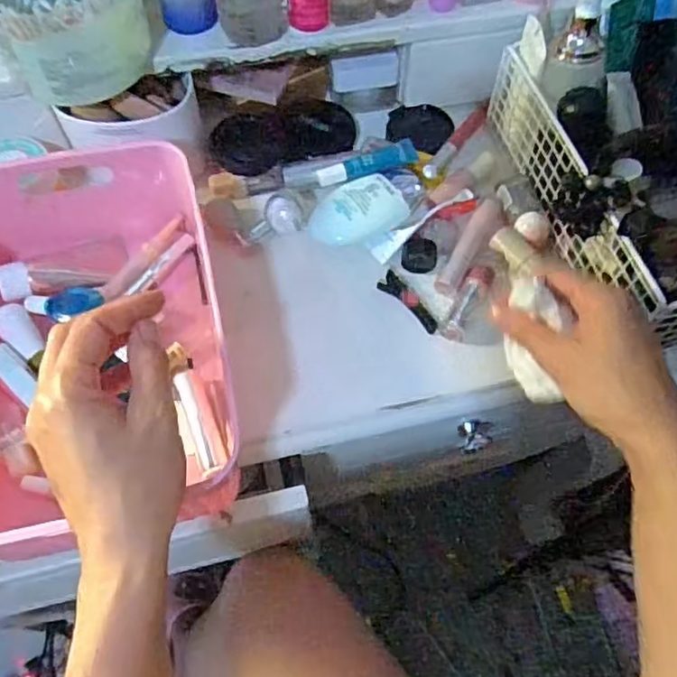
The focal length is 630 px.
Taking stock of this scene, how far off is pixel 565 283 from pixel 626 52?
0.719ft

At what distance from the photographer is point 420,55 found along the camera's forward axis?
20.48 inches

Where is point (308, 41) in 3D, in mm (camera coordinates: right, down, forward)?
(-23, -230, 487)

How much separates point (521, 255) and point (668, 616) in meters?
0.27

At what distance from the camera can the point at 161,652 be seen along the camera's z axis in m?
0.29

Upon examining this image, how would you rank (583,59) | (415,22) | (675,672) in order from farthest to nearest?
(415,22), (583,59), (675,672)

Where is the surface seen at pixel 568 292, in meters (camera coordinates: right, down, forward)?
(0.135, -0.027, 0.369)

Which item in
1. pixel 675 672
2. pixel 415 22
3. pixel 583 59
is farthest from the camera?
pixel 415 22

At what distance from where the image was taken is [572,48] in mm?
443

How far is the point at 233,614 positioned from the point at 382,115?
1.453ft

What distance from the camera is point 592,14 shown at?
1.386 ft

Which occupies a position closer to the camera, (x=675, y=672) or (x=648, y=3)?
(x=675, y=672)

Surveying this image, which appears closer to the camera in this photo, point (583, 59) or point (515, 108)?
point (583, 59)

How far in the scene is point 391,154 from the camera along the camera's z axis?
1.685 ft

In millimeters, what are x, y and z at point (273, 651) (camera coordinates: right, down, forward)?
(-53, 252, 507)

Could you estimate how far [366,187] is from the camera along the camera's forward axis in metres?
0.51

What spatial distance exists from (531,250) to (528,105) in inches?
4.39

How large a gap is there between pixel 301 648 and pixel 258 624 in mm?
40

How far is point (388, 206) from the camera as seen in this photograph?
499 mm

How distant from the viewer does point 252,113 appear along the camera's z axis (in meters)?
0.53

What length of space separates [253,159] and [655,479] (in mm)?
401

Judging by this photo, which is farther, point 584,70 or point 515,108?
point 515,108

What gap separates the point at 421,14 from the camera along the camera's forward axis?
49.4 centimetres
